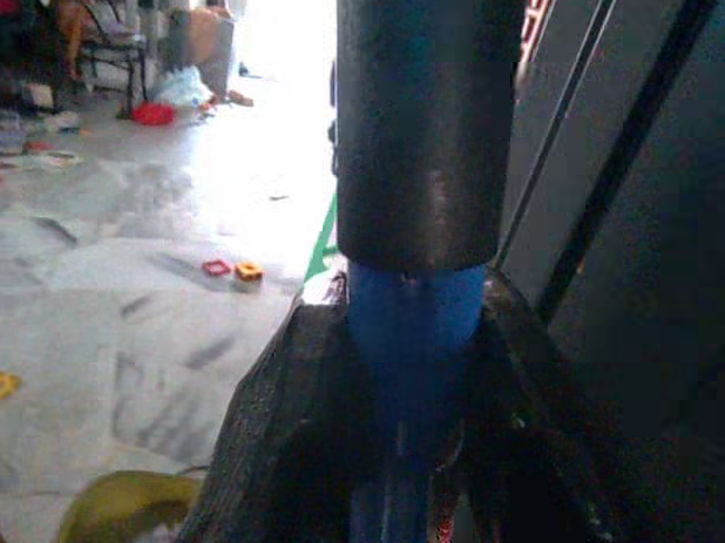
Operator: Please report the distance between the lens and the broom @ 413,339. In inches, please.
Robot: roughly 2.6 in
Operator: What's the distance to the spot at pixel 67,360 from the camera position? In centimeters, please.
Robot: roughly 104.3 cm
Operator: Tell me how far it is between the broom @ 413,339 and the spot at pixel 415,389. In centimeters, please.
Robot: roughly 0.9 cm
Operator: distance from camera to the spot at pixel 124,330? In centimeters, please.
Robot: roughly 115.9 cm
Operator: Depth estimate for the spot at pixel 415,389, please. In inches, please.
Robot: roughly 2.7 in
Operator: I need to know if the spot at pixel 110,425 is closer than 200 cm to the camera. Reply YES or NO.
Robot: YES
